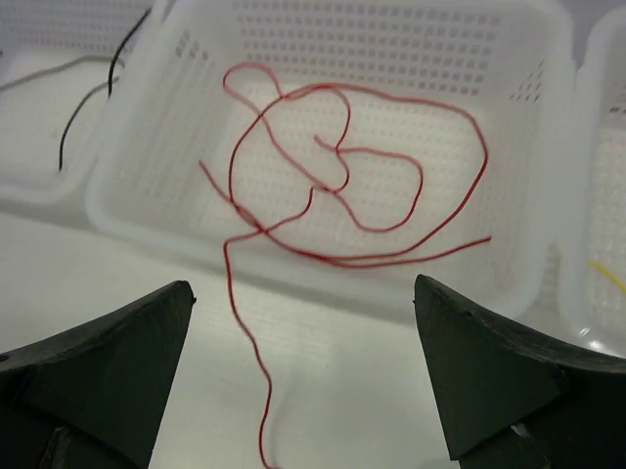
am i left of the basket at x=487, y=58 yes
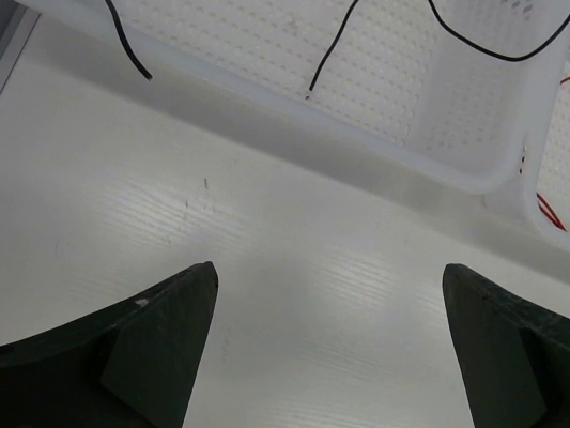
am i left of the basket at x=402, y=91 yes
